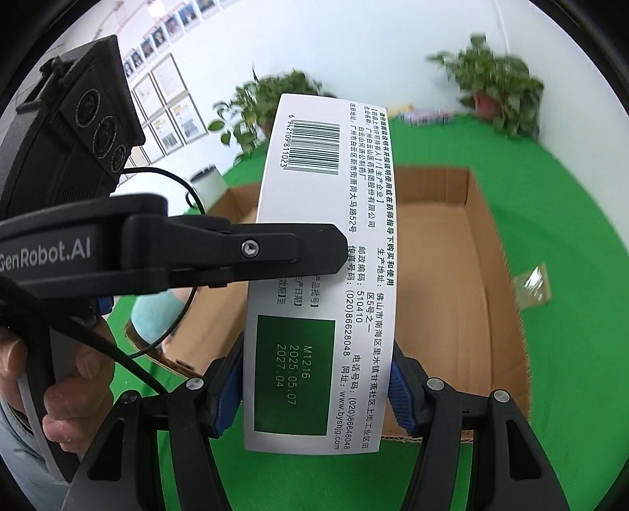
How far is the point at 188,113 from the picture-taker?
119.3 cm

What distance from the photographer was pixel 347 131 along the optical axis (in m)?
0.12

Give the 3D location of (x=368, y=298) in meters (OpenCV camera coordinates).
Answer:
(0.024, 0.011, 0.106)

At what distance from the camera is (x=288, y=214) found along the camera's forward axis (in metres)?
0.11

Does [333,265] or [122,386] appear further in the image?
[122,386]

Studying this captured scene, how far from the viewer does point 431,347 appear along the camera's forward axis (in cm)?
25.3

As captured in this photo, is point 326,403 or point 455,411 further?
point 326,403

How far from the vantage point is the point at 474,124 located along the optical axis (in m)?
0.69

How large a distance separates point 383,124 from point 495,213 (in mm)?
395

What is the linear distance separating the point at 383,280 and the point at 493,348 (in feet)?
0.76

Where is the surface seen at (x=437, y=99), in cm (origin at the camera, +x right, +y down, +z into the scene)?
(56.2, -80.3, 79.6)

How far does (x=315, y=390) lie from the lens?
9.9 centimetres

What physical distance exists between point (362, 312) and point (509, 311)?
0.21 m

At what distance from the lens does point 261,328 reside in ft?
0.33

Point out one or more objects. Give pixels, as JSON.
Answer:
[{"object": "small clear packet", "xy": [533, 283]}]

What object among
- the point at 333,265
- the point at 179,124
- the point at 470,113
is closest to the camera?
the point at 333,265

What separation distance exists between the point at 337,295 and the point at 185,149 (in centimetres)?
190.1

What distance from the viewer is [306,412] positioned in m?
0.10
